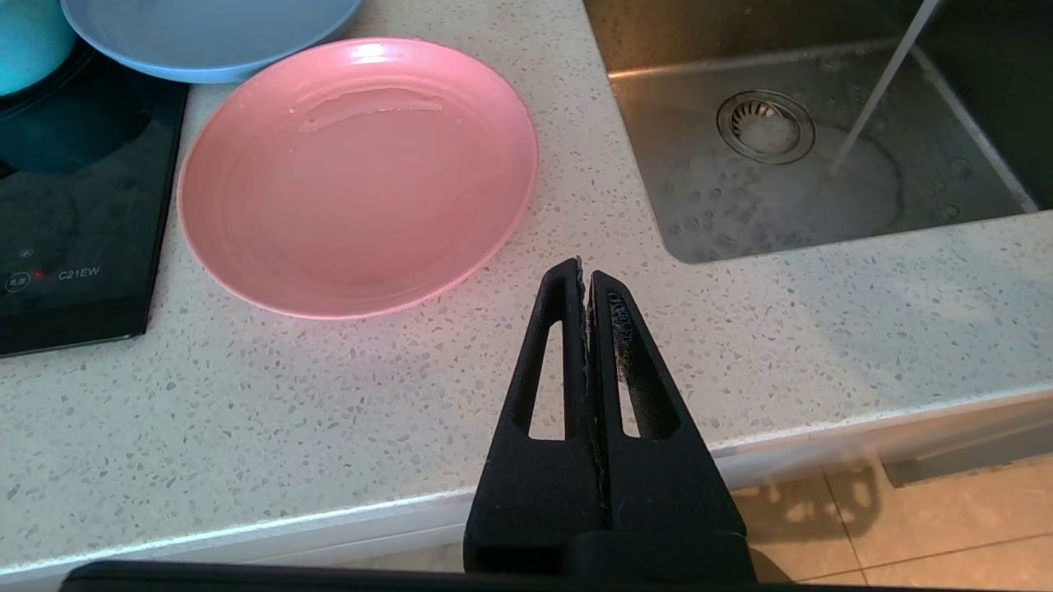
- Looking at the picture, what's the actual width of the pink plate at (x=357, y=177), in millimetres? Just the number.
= 201
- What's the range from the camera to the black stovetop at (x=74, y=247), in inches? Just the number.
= 12.0
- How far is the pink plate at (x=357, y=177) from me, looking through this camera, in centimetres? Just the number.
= 33.9
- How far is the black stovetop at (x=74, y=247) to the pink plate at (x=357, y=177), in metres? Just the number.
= 0.165
